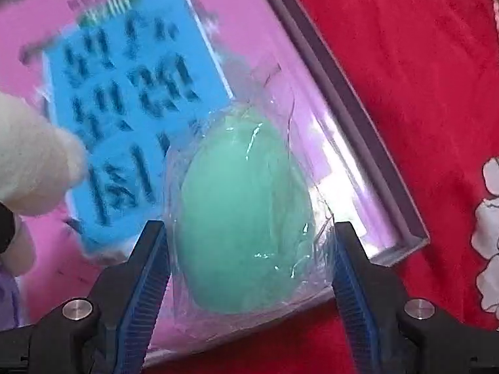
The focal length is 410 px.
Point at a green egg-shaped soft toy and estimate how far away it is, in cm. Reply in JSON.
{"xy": [244, 226], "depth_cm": 9.9}
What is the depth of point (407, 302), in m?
0.077
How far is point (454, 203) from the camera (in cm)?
19.0
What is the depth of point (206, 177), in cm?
10.7
